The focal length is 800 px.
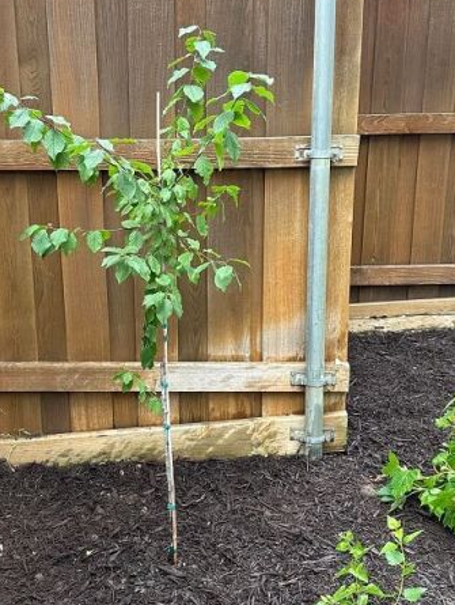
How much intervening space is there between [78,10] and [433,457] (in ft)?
6.48

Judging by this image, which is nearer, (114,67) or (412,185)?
(114,67)

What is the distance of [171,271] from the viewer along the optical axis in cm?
224

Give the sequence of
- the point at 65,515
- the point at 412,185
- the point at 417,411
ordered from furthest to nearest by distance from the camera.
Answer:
the point at 412,185 → the point at 417,411 → the point at 65,515

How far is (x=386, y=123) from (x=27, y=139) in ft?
9.56

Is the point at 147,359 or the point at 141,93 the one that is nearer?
the point at 147,359

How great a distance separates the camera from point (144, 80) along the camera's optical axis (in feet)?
8.56

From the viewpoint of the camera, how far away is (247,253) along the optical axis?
2800 mm

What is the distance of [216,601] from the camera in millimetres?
2167

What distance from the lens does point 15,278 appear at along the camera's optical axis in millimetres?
2738

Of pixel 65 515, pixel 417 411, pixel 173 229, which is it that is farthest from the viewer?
pixel 417 411

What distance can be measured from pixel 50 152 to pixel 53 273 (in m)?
0.95

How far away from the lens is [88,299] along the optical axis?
277 centimetres

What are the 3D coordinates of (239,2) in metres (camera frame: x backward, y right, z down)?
(-2.59, 0.04, -0.98)

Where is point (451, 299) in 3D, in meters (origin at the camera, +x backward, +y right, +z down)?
(-4.66, 1.27, -0.02)

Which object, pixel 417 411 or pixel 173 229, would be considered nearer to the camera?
pixel 173 229

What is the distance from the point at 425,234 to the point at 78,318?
2454 millimetres

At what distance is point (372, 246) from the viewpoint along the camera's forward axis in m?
4.55

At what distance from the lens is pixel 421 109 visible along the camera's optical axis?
4.38 meters

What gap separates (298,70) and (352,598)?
163cm

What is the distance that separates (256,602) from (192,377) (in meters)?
0.91

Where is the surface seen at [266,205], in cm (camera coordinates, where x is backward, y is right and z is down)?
(-275, 13, -33)

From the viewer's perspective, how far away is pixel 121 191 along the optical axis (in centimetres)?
189
